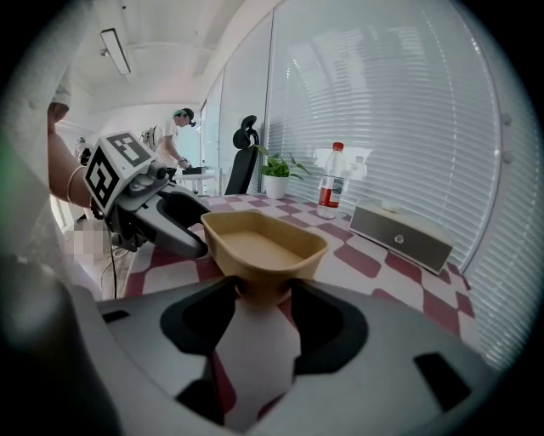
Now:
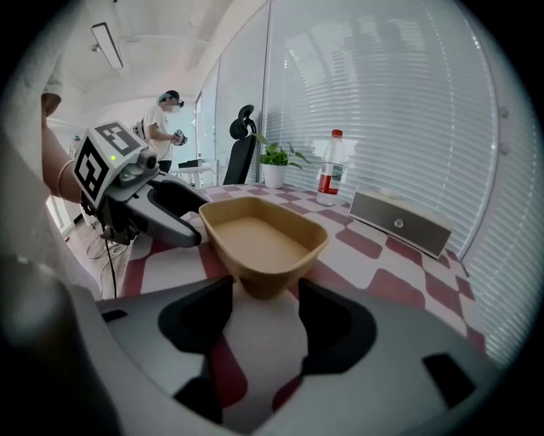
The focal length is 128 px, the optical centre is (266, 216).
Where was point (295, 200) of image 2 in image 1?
[295, 213]
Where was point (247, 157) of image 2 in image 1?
[249, 167]
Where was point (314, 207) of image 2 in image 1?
[315, 220]
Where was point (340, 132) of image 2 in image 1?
[341, 145]
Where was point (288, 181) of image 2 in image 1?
[289, 192]
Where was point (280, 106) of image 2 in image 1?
[282, 117]
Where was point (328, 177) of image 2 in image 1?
[328, 190]
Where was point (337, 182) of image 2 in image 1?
[337, 195]
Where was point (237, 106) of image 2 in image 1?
[240, 116]
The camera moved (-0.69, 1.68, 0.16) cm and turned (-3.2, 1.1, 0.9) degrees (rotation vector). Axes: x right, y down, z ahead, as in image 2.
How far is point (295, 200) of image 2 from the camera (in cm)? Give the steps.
Match in image 1: (295, 213)
Lens distortion: small
Without the rotation = (295, 213) rotated by (3.2, -1.1, -0.9) degrees = (292, 205)
Shift in y = 205 - 200 = 5 px, too small to triangulate
Depth ≈ 40.3 cm
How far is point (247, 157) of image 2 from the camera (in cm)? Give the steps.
Match in image 1: (249, 167)
Lens distortion: small
Without the rotation = (249, 167) rotated by (3.2, -1.1, -0.9) degrees = (245, 159)
Shift in x = 245 - 247 = -2 px, too small to triangulate
Depth ≈ 59.4 cm
